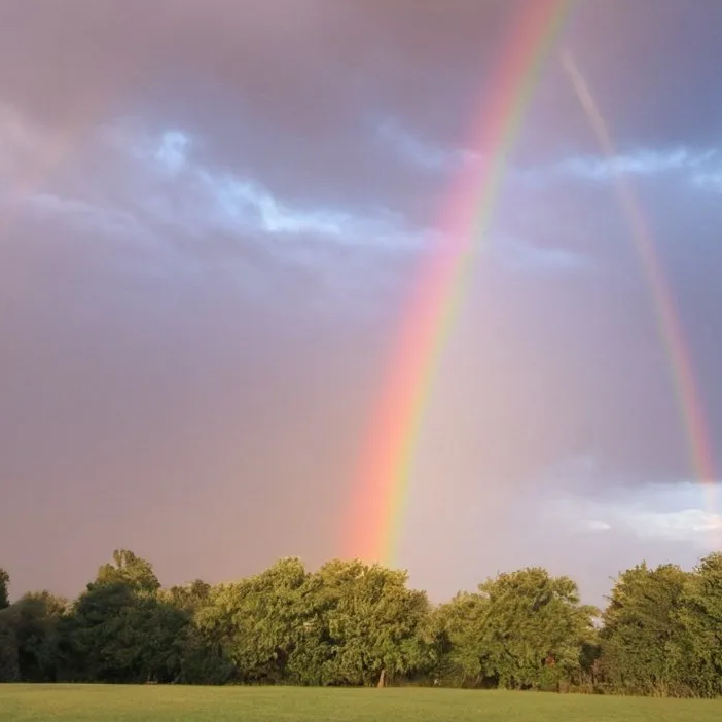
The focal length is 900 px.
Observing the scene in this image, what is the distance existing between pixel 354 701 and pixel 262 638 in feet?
101

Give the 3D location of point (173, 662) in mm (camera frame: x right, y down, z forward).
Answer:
(-13882, 22379, 65487)

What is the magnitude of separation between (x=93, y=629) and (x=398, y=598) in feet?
75.9

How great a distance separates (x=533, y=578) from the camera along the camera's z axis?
63005 millimetres

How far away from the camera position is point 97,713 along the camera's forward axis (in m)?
25.5

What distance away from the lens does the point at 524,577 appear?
6317 cm

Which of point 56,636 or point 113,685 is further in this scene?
point 56,636

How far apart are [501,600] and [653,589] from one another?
11.4 metres

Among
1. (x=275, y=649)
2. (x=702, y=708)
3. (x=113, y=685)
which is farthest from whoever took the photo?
(x=275, y=649)

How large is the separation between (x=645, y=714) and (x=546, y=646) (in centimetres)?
3179

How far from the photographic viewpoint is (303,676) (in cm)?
6478

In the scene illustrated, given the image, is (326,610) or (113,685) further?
(326,610)

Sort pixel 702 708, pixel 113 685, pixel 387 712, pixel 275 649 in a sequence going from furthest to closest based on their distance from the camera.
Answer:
pixel 275 649 → pixel 113 685 → pixel 702 708 → pixel 387 712

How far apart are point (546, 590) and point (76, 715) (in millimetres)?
43925

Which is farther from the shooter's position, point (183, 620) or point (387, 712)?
point (183, 620)

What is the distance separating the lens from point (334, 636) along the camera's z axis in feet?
214

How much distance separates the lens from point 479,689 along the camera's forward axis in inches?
2368

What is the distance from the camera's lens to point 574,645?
6080 centimetres

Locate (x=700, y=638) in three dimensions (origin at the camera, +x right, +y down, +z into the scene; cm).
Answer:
(1925, 1573, 5016)

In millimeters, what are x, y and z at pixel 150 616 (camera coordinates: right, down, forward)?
(-15876, 19354, 67085)

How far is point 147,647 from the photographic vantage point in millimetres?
65695

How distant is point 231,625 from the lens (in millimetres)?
66285

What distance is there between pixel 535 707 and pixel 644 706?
18.3 ft
